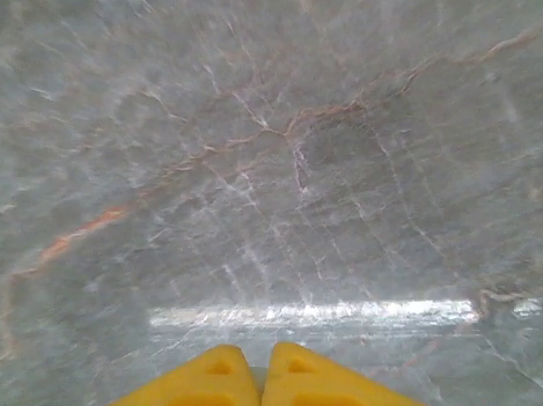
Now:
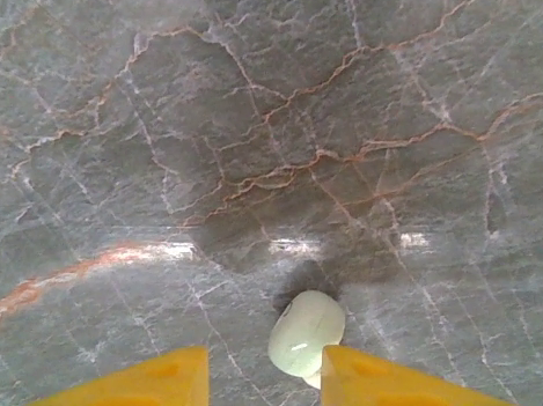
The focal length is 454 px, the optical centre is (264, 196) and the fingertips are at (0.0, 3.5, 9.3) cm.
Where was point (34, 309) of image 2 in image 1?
[63, 255]
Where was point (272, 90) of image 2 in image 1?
[180, 117]
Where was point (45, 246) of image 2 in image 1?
[71, 213]
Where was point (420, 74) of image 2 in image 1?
[248, 103]
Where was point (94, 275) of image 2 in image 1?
[96, 230]
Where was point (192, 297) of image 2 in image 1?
[148, 241]
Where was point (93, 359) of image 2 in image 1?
[95, 288]
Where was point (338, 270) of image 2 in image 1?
[225, 217]
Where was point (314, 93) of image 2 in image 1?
[199, 117]
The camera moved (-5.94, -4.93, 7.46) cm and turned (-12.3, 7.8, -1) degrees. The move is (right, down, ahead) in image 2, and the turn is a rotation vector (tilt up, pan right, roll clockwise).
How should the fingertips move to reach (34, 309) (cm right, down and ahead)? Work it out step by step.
Same point in image 1: (63, 255)
Lens distortion: small
Without the rotation = (63, 255) rotated by (12.3, -7.8, 1) degrees = (-15, 153)
Disparity in y = 153 − 309 = -156 px
Pixels from centre = 153 − 196 = -43 px
Depth = (focal length × move down − pixels from centre × move ahead) ÷ disparity = (454 × (-4.93) − (-43) × 7.46) ÷ (-156) = (-2238.22 − (-320.78)) ÷ (-156) = -1917.44 ÷ (-156) = 12.3 cm
Right of the camera = (x − centre x) × depth ÷ focal length = (34 − 264) × 12.3 ÷ 454 = -6.2 cm
Down from the camera = (y − centre y) × depth ÷ focal length = (309 − 196) × 12.3 ÷ 454 = 3.1 cm
From the fingertips = (right, down, depth) − fingertips = (-6.2, 3.1, 12.3) − (0.0, 3.5, 9.3) = (-6.2, -0.4, 3.0) cm
If I closed now, would that point be between the fingertips? no
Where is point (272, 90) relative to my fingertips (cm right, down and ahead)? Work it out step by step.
Same point in image 1: (180, 117)
Lens distortion: small
Without the rotation = (180, 117) rotated by (12.3, -7.8, 1) degrees = (108, 4)
Disparity in x = 108 − 272 = -164 px
Pixels from centre = 108 − 264 = -156 px
Depth = (focal length × move right − pixels from centre × move ahead) ÷ disparity = (454 × (-5.94) − (-156) × 7.46) ÷ (-164) = (-2696.76 − (-1163.76)) ÷ (-164) = -1533 ÷ (-164) = 9.3 cm
Right of the camera = (x − centre x) × depth ÷ focal length = (272 − 264) × 9.3 ÷ 454 = 0.2 cm
Down from the camera = (y − centre y) × depth ÷ focal length = (90 − 196) × 9.3 ÷ 454 = -2.2 cm
From the fingertips = (right, down, depth) − fingertips = (0.2, -2.2, 9.3) − (0.0, 3.5, 9.3) = (0.2, -5.7, 0.0) cm
If I closed now, would that point be between the fingertips? no
